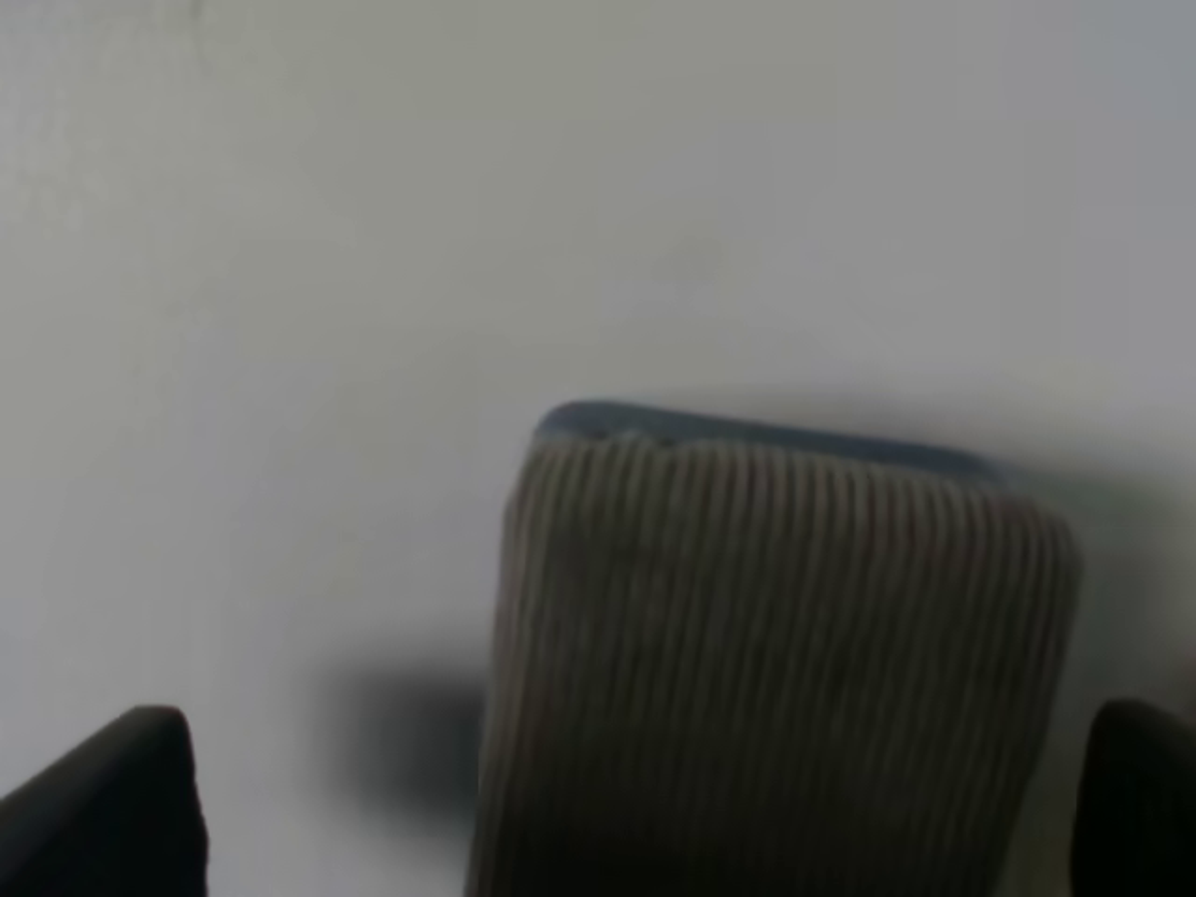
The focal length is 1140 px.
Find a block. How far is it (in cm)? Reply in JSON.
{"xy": [776, 654], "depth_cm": 10.9}
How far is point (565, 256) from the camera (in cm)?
12.3
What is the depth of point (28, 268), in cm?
12.1
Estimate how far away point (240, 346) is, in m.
0.125
